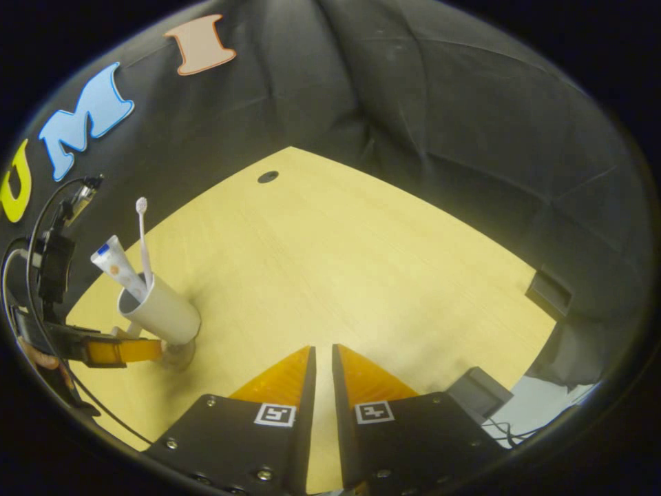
1. Between the cup @ x=164, y=318 and the spot at pixel x=359, y=368, which is further from where the shot was taken? Tell me briefly.
The cup @ x=164, y=318 is further away.
2. Find the distance between the spot at pixel x=275, y=405 and the cup @ x=164, y=318. Tell me briefly.
Best guess: 21.6 centimeters.
3. What's the z-distance of the spot at pixel x=211, y=211 from the camera? Tell me briefly.
Roughly 46.2 centimeters.
